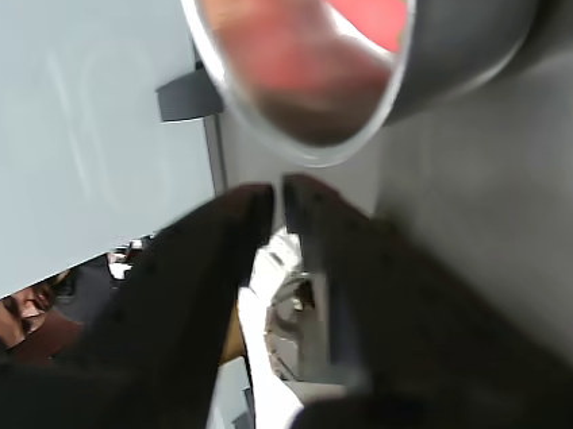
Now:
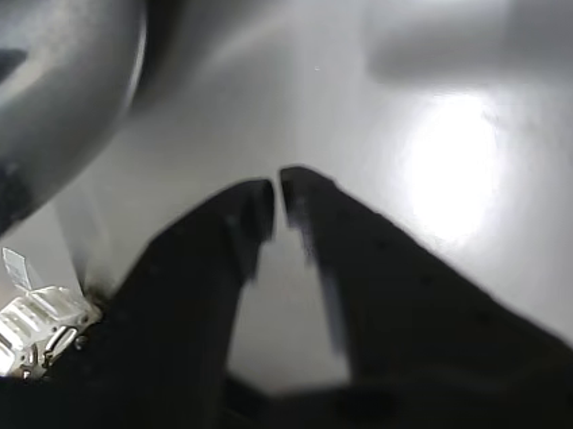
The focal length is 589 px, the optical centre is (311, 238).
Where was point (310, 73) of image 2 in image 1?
out of view
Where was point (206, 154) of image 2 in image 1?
[539, 111]
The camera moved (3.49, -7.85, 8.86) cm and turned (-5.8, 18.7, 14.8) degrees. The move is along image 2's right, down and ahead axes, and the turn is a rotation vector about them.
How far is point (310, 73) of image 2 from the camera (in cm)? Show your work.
Same point in image 1: out of view, so can't triangulate
Estimated depth: about 14.5 cm
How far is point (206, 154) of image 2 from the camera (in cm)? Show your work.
Same point in image 1: (539, 111)
Lens distortion: too large to triangulate
Estimated depth: about 18.8 cm
